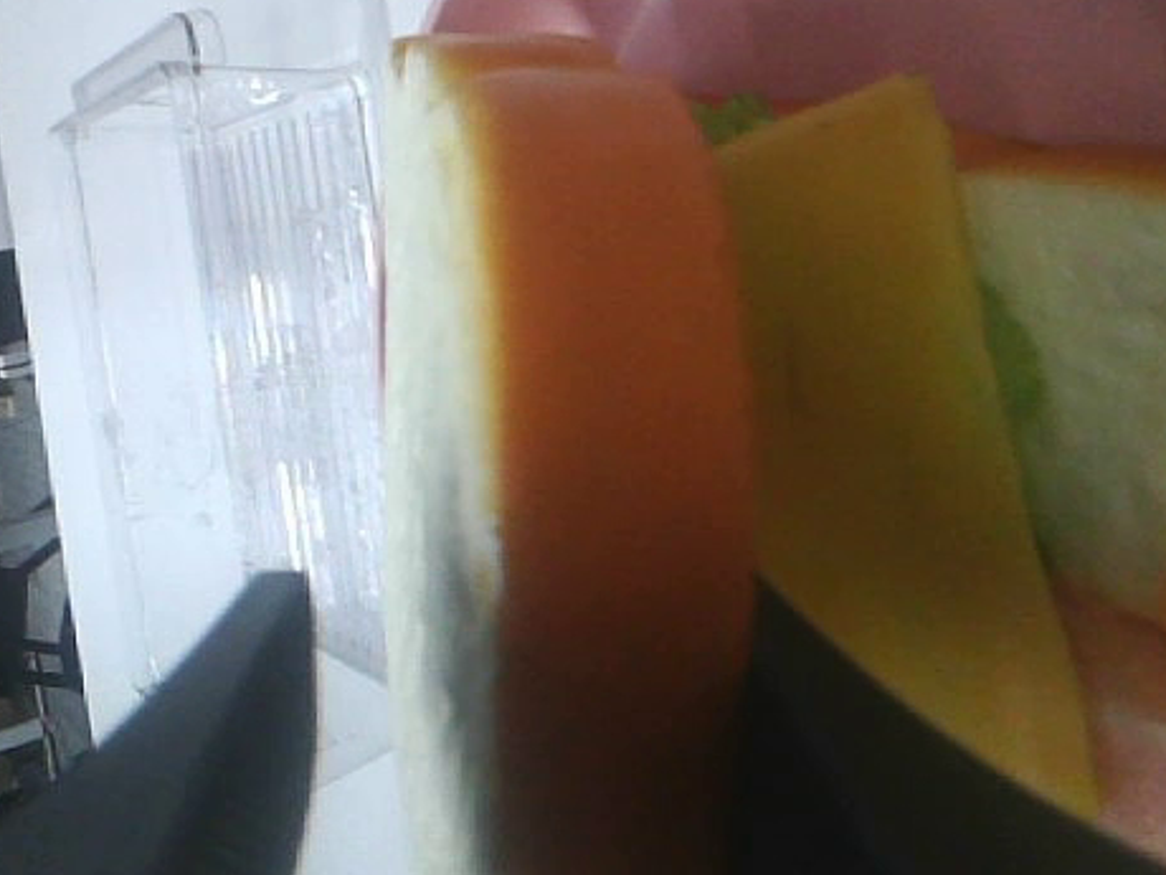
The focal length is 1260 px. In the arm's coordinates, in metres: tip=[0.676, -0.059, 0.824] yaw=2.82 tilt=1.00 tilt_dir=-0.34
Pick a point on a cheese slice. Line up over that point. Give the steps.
Cheese slice: at (893, 533)
Spot straight below the gripper: (843, 507)
Error right in the picture ≈ 0.006 m
Error up in the picture ≈ 0.000 m
Picture right, in the arm's axes = (cos(yaw), sin(yaw)) = (cos(2.82), sin(2.82)) = (-0.949, 0.316)
Picture up, in the arm's axes = (-sin(yaw), cos(yaw)) = (-0.316, -0.949)
Move = error right × picture right + error up × picture up = 0.006 × (-0.949, 0.316) + 0.000 × (-0.316, -0.949) = (-0.006, 0.002) m
Target = tip + move = (0.676, -0.059) + (-0.006, 0.002) = (0.670, -0.057) m
Length of the move = √((-0.006)² + 0.002²) = 0.006 m
Already lined up (within 0.02 m)? 0.006 < 0.02, so yes
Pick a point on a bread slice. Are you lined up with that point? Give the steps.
Bread slice: at (1131, 259)
Spot straight below the gripper: (843, 507)
Error right in the picture ≈ 0.021 m
Error up in the picture ≈ 0.033 m
Picture right, in the arm's axes = (cos(yaw), sin(yaw)) = (cos(2.82), sin(2.82)) = (-0.949, 0.316)
Picture up, in the arm's axes = (-sin(yaw), cos(yaw)) = (-0.316, -0.949)
Move = error right × picture right + error up × picture up = 0.021 × (-0.949, 0.316) + 0.033 × (-0.316, -0.949) = (-0.030, -0.025) m
Target = tip + move = (0.676, -0.059) + (-0.030, -0.025) = (0.646, -0.084) m
Length of the move = √((-0.030)² + (-0.025)²) = 0.039 m
Lined up (within 0.02 m)? 0.039 ≥ 0.02, so no
